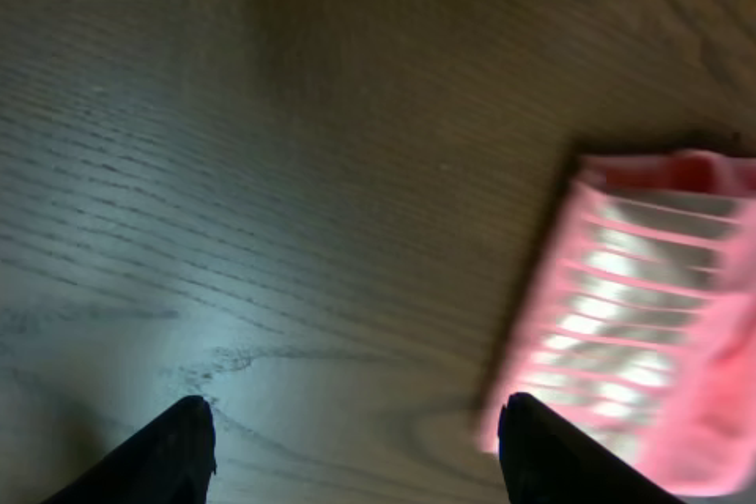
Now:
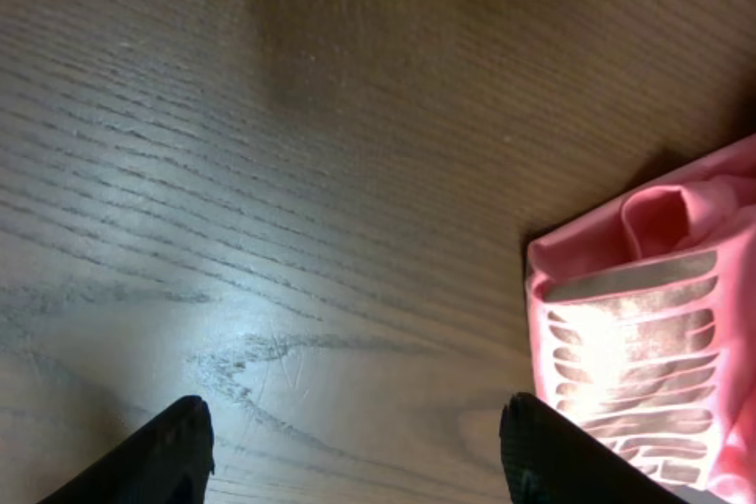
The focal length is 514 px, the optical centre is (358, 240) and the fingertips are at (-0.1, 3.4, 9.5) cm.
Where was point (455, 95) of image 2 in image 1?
[394, 129]
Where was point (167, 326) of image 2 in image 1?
[139, 342]
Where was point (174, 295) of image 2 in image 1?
[145, 312]
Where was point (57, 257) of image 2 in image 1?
[36, 279]
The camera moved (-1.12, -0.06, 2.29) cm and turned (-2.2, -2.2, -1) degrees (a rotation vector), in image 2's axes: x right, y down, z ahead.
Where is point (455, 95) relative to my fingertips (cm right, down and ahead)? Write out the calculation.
Same point in image 1: (394, 129)
Lens distortion: small
With the camera's turn undone = (394, 129) rotated by (2.2, 2.2, 1) degrees = (416, 109)
Parallax in x = 416 - 455 = -39 px
Pixels from centre = 416 - 358 = 58 px
Depth = (focal length * move right - pixels from centre * move ahead) / parallax = (514 * (-1.12) - 58 * 2.29) / (-39) = (-575.68 - 132.82) / (-39) = -708.5 / (-39) = 18.2 cm
Right of the camera = (x - centre x) * depth / focal length = (455 - 358) * 18.2 / 514 = 3.4 cm
Down from the camera = (y - centre y) * depth / focal length = (95 - 240) * 18.2 / 514 = -5.1 cm
From the fingertips = (right, down, depth) - fingertips = (3.4, -5.1, 18.2) - (-0.1, 3.4, 9.5) = (3.5, -8.5, 8.7) cm
Between the fingers? no
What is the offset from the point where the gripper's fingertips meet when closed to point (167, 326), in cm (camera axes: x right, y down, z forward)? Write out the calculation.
Same point in image 1: (139, 342)
Lens distortion: small
With the camera's turn undone = (139, 342) rotated by (2.2, 2.2, 1) degrees = (162, 317)
Parallax in y = 317 - 326 = -9 px, too small to triangulate
Estimated depth ≈ 20.7 cm
Right of the camera = (x - centre x) * depth / focal length = (167 - 358) * 20.7 / 514 = -7.7 cm
Down from the camera = (y - centre y) * depth / focal length = (326 - 240) * 20.7 / 514 = 3.5 cm
From the fingertips = (right, down, depth) - fingertips = (-7.7, 3.5, 20.7) - (-0.1, 3.4, 9.5) = (-7.6, 0.1, 11.2) cm
Between the fingers? no
